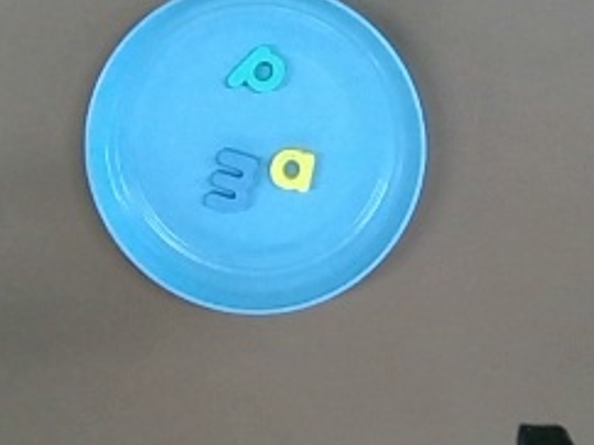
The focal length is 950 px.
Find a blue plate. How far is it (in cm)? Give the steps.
Location: (173, 227)
Edge pixels: (84, 147), (428, 147)
Size in pixels = 428 − 84 = 344 px
True size ≈ 20.0 cm
Distance = focal length × true size ÷ size in pixels = 950 × 20.0 ÷ 344 = 55.2 cm
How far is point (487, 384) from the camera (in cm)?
59.7
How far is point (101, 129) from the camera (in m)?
0.553
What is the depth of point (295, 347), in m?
0.594
